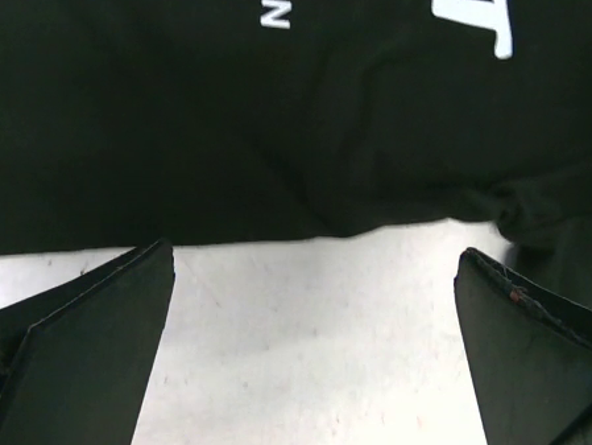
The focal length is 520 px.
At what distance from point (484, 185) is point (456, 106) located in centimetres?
4.6

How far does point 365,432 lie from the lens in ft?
0.927

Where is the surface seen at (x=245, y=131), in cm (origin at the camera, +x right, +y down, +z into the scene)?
(-2.0, -3.7, 21.0)

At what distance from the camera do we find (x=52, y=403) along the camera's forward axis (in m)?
0.091

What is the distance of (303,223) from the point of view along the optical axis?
23.1 cm

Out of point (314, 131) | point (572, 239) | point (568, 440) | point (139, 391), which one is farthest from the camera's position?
point (572, 239)

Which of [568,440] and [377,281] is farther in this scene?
[377,281]

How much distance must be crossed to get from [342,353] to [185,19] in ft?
0.556

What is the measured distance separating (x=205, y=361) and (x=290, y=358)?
1.61 inches

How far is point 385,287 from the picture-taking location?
258mm

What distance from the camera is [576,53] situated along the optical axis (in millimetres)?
256

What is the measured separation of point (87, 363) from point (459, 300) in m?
0.096

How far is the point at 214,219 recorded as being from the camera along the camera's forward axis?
8.52 inches

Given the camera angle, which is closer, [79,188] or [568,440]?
[568,440]

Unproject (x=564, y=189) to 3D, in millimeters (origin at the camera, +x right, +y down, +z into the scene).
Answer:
(149, -18, 277)

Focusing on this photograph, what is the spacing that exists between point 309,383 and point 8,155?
16.6 centimetres

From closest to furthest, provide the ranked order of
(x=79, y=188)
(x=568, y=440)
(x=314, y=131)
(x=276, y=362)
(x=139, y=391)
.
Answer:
(x=568, y=440) < (x=139, y=391) < (x=79, y=188) < (x=314, y=131) < (x=276, y=362)

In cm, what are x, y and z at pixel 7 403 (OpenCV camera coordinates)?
(-4.2, 2.6, 7.9)

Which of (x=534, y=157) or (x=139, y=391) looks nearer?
(x=139, y=391)

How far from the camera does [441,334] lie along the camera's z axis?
28.0 cm

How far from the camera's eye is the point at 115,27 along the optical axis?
0.183 meters

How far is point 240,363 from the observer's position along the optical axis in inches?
9.55

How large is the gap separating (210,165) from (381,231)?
0.290 feet
